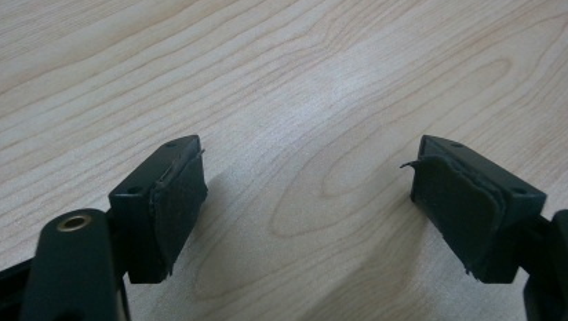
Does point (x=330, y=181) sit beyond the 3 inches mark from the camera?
yes
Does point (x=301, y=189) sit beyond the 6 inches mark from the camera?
no
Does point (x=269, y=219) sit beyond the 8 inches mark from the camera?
no
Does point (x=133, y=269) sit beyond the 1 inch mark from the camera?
yes
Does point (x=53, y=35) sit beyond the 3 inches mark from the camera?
yes
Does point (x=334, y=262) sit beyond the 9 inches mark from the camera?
no
